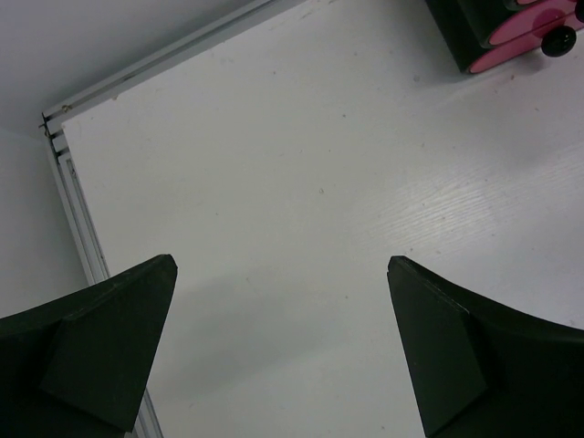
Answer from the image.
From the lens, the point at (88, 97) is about 52.3 cm away.
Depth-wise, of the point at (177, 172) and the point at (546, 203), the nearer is the point at (546, 203).
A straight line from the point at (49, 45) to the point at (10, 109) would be 14.9 cm long.
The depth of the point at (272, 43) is 46.5 cm.
